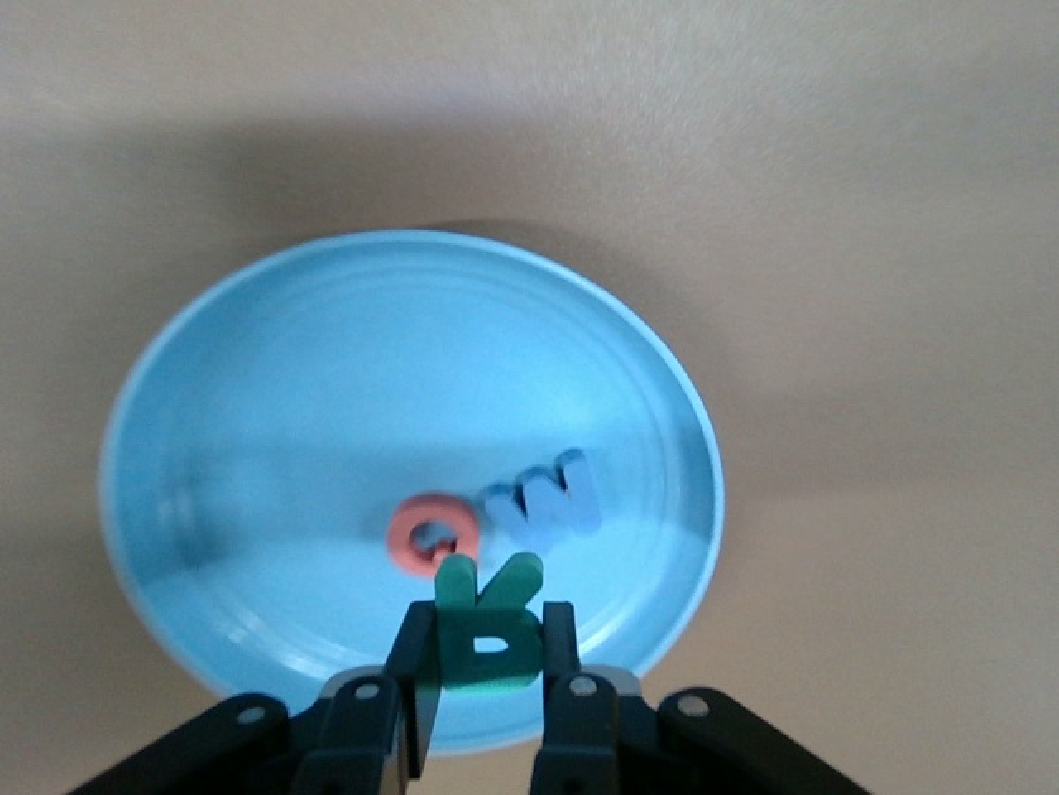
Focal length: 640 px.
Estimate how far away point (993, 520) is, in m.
0.25
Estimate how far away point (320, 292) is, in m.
0.19
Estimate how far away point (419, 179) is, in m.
0.19
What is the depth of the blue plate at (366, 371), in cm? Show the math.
Actual span ≈ 19.0 cm
Edges: (101, 495), (713, 430)
Apparent span = √((713 - 101)² + (495 - 430)²) = 615 px
Depth = focal length · actual span / apparent span = 640 · 19.0 / 615 = 19.8 cm
